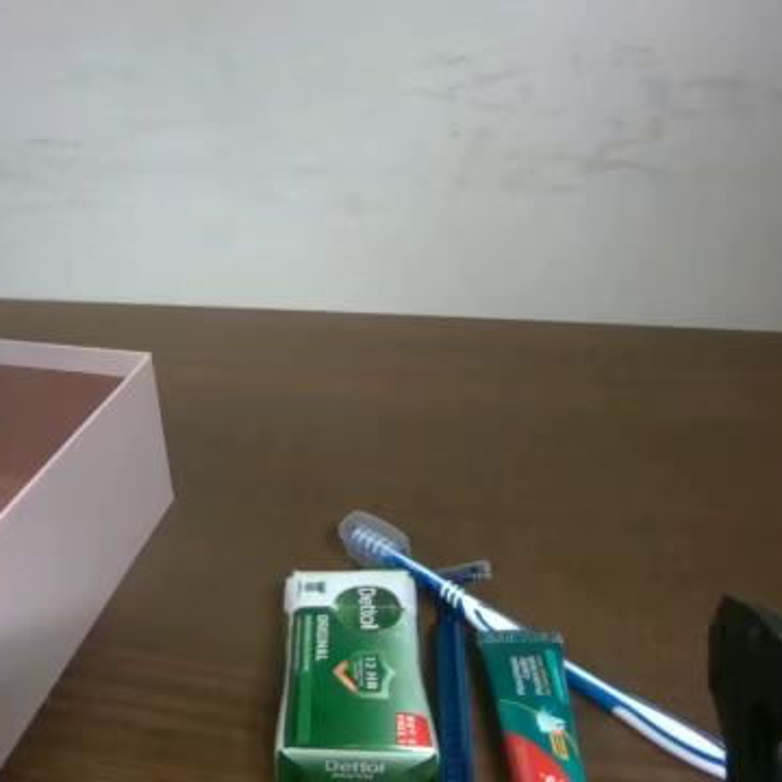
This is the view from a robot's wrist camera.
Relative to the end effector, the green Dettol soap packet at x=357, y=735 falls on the right.
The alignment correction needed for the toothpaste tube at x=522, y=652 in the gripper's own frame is 0.080 m right and 0.141 m down.
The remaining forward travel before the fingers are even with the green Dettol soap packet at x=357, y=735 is 0.095 m.
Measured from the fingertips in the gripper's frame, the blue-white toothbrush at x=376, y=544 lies 0.026 m right, 0.133 m down and 0.200 m forward.
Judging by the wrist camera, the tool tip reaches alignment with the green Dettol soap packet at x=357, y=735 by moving down.
